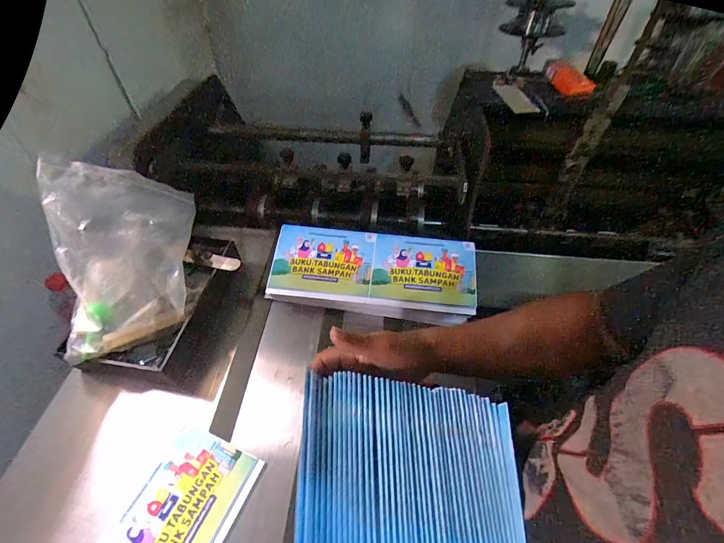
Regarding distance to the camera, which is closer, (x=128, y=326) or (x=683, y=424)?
(x=683, y=424)

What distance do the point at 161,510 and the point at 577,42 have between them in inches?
42.83

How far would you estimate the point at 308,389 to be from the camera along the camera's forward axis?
1.061ft

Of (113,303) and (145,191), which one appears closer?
(113,303)

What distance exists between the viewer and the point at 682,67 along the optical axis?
0.520 meters

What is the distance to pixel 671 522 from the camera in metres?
0.172

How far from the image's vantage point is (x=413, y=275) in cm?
49.7

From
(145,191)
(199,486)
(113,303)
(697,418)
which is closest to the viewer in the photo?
(697,418)

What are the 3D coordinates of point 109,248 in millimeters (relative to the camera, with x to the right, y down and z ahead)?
(-329, -30, 434)

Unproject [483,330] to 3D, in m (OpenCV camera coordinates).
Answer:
(0.138, 0.067, 0.379)

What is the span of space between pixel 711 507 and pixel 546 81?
681mm

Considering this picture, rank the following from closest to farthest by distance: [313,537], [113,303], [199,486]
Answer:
1. [313,537]
2. [199,486]
3. [113,303]

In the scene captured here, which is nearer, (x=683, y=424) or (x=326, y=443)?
(x=683, y=424)

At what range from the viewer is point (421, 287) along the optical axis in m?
0.487

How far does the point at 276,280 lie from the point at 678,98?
730mm

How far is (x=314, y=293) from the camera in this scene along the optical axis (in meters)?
0.490

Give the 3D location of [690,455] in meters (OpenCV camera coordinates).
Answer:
(0.166, 0.093, 0.169)

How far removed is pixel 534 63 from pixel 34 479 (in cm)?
124.5

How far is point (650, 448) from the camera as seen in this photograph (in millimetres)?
188

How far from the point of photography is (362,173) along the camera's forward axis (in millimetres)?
604

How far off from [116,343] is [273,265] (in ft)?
0.717

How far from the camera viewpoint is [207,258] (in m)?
0.525

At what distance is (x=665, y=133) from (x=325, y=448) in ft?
2.548
